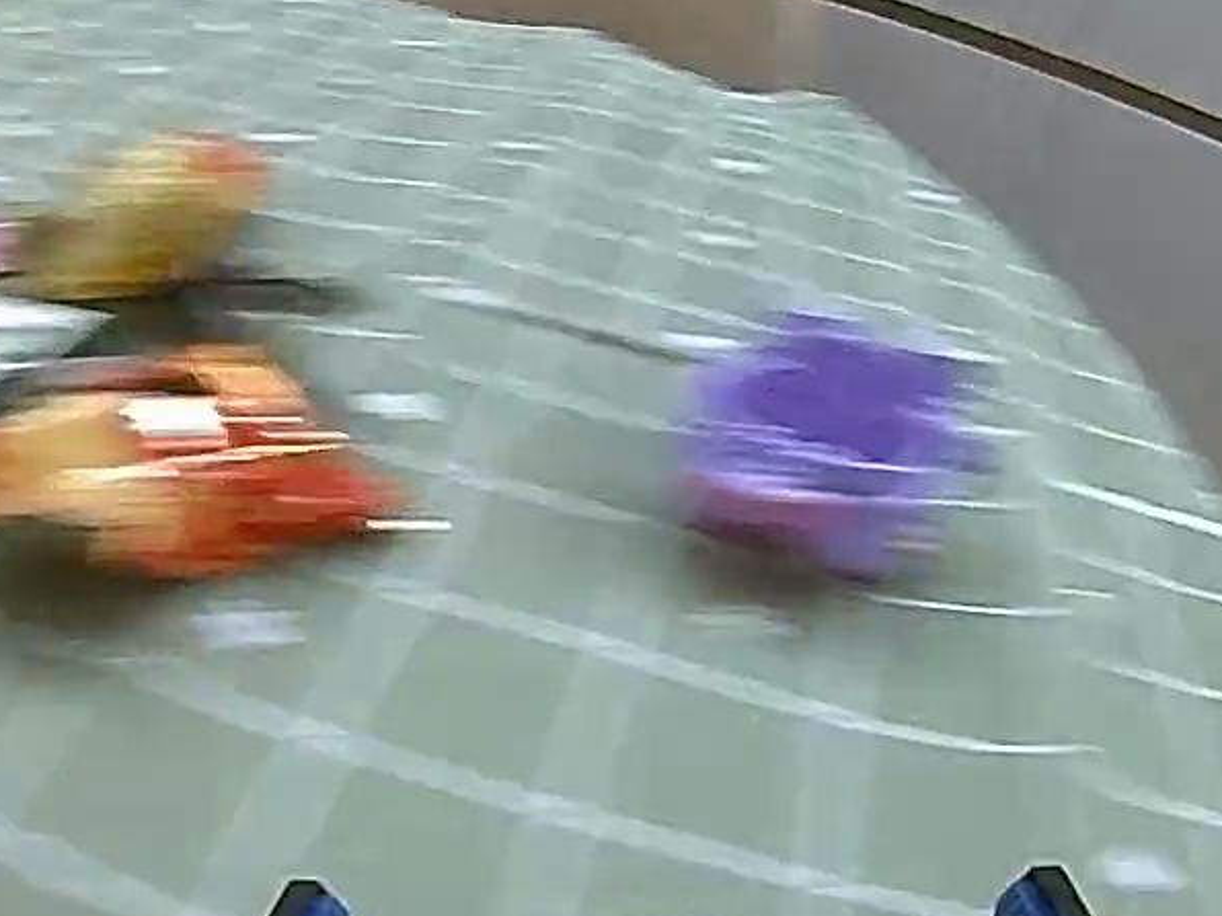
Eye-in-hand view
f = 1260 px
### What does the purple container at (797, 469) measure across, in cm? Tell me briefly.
The width of the purple container at (797, 469) is 6.5 cm.

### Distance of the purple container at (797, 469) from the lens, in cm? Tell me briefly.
The camera sees the purple container at (797, 469) at a depth of 28.5 cm.

